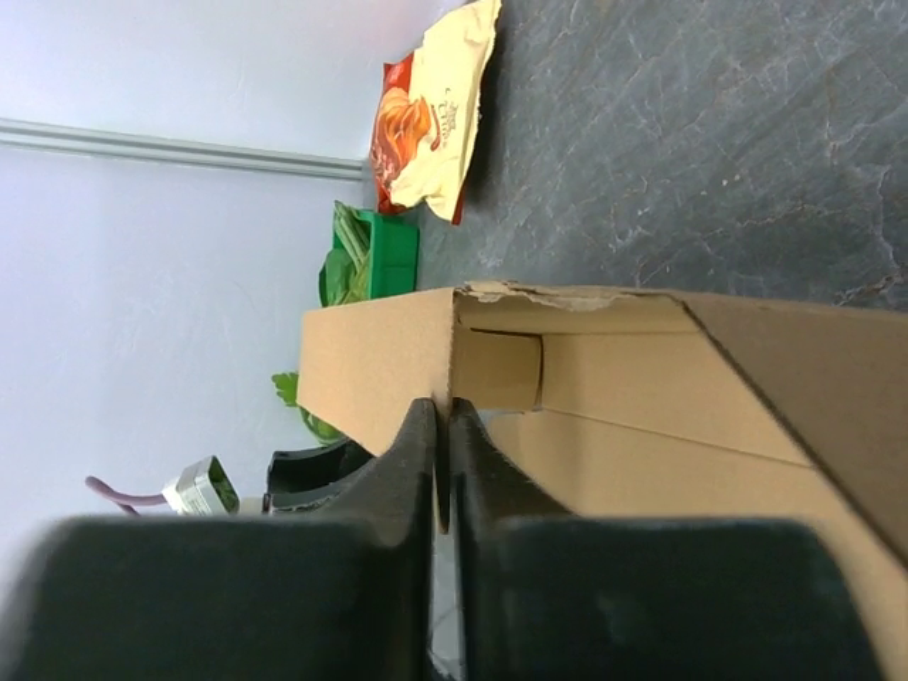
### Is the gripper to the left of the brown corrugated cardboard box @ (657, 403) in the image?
Yep

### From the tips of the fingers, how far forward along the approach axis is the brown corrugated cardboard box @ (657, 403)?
9.5 centimetres ahead.

